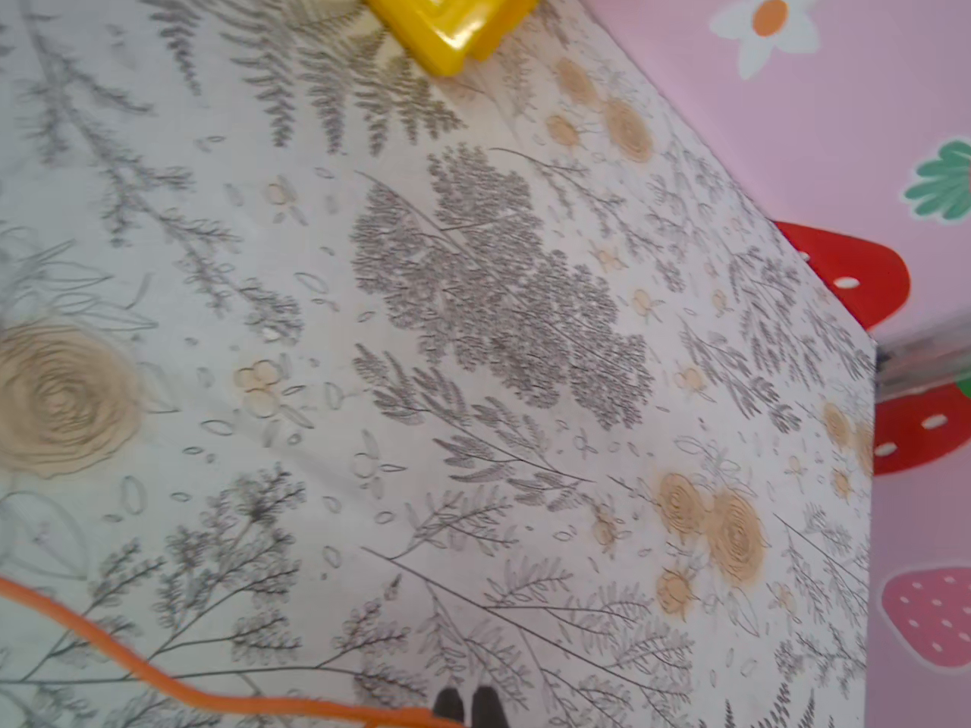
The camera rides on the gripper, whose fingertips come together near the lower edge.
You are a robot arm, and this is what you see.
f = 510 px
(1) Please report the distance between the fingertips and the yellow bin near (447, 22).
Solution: Around 0.217 meters
